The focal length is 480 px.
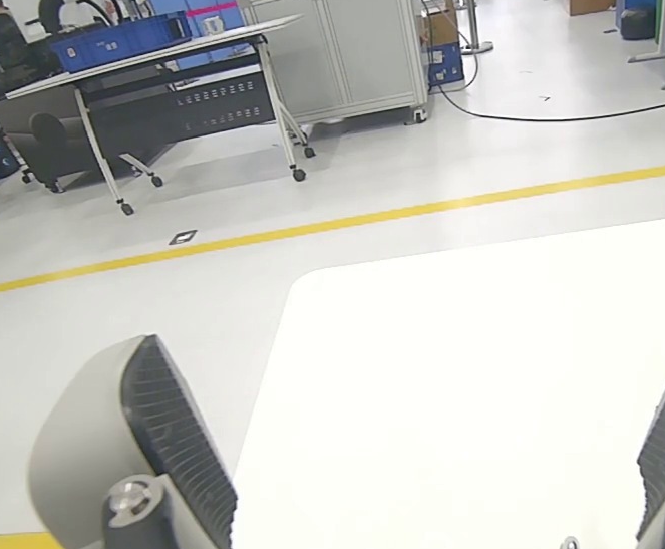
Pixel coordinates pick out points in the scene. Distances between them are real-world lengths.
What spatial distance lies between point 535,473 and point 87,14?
414.3 centimetres

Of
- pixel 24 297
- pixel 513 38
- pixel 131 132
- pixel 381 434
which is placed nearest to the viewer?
pixel 381 434

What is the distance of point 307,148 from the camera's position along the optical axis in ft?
10.697

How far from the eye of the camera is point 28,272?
2828 mm

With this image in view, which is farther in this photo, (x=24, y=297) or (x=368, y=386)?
(x=24, y=297)

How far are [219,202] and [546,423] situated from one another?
9.141 feet

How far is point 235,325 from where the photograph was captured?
1888 mm

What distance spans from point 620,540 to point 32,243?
3.490 metres

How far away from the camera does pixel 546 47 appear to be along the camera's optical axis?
3.840 m

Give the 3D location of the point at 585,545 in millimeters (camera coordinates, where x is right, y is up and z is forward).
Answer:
(140, -152, 230)

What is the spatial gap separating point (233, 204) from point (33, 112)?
1.528 metres

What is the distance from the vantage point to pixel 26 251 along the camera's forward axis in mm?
3080

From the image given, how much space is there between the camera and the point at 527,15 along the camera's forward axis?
188.06 inches

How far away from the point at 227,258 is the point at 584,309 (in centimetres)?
207.3

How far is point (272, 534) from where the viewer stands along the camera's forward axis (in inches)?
11.92

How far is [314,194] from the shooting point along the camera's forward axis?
2.715m

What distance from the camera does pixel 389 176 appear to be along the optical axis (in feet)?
8.663

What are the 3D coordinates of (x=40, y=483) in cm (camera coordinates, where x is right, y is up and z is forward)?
(-5.2, -3.7, 8.9)

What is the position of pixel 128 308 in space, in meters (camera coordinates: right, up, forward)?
(-0.848, -0.152, 2.216)

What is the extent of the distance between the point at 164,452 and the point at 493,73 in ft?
13.365

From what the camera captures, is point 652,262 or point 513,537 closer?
point 513,537

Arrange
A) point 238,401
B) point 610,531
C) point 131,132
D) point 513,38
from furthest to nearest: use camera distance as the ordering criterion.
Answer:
point 513,38
point 131,132
point 238,401
point 610,531
